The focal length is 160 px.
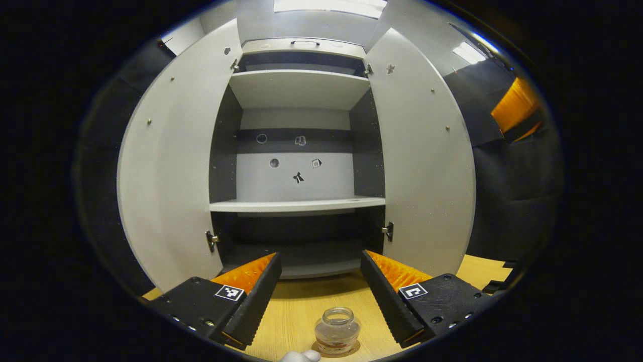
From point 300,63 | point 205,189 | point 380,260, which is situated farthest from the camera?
point 300,63

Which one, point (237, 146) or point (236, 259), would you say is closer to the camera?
point (236, 259)

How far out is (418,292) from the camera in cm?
5.9

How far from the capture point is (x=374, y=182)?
495 millimetres

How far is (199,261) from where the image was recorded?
0.684 feet

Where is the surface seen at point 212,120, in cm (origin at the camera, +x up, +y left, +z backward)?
(17.1, 26.6, -28.9)

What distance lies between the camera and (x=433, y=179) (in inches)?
9.87

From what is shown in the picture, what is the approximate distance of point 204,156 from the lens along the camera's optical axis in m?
0.278

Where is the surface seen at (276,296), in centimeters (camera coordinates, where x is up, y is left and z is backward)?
(-40.0, 15.3, -37.5)

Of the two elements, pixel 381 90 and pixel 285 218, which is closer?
pixel 381 90

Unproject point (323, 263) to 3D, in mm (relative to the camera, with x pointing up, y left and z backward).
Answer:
(-265, 3, -425)

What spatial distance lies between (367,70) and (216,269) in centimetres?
78.9

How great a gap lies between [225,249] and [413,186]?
52.5 centimetres

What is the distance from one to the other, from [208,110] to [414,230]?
0.546 m

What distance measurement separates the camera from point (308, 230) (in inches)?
24.49

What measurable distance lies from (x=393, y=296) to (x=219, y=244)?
1.386 feet

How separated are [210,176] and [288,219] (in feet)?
1.161

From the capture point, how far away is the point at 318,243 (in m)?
0.595

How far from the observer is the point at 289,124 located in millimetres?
608

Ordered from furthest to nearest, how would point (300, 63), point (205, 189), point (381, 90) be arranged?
point (300, 63) > point (381, 90) > point (205, 189)

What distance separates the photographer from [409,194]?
320 millimetres

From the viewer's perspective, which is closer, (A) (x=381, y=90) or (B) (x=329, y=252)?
(A) (x=381, y=90)

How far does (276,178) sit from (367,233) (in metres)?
0.402
